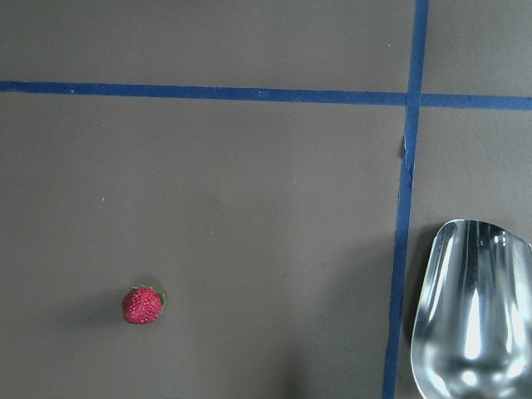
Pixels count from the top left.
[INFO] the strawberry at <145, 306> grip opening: 0.03 m
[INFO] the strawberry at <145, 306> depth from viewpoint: 0.32 m
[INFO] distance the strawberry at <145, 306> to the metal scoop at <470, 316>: 0.26 m
